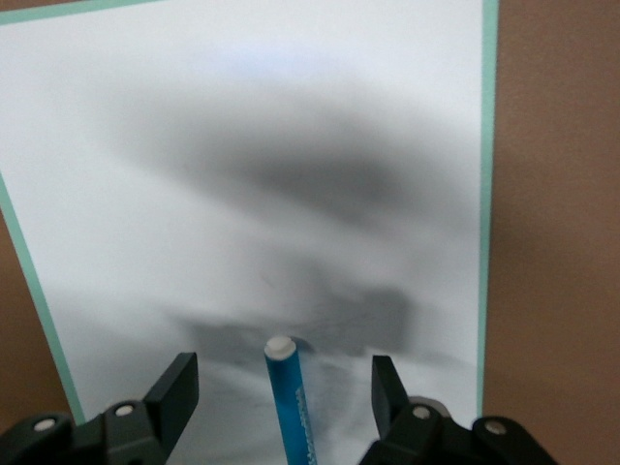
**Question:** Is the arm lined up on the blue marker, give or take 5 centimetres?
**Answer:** yes

